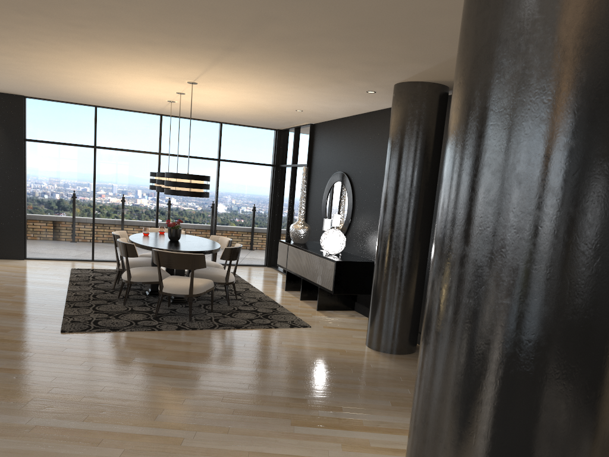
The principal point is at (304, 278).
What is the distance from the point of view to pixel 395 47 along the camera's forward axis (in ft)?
13.1

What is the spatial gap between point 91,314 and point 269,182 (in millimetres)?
5397

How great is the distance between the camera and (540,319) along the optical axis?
1339 mm

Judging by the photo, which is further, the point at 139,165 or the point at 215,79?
the point at 139,165

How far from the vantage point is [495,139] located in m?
1.32

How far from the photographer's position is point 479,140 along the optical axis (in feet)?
4.44

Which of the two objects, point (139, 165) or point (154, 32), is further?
point (139, 165)

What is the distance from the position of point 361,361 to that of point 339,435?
5.52 feet

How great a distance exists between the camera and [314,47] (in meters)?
4.19

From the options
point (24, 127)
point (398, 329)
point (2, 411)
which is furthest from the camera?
point (24, 127)

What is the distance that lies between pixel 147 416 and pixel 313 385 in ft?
4.68

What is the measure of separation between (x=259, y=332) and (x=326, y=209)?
123 inches

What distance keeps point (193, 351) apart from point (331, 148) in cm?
450

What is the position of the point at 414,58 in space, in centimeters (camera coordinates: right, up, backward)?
(89, 178, -424)

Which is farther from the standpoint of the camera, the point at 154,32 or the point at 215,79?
the point at 215,79

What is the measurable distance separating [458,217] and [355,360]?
12.8ft

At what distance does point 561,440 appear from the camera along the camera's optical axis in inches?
55.7

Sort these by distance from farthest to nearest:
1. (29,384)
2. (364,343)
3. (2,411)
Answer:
(364,343) > (29,384) > (2,411)

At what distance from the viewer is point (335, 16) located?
341 cm

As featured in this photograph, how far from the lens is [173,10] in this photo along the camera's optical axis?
358cm

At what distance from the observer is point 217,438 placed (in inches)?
133

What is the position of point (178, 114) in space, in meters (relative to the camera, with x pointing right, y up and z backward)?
(-2.24, 2.92, -9.34)

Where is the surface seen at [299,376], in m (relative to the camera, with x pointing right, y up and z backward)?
(-0.04, -0.86, -4.61)
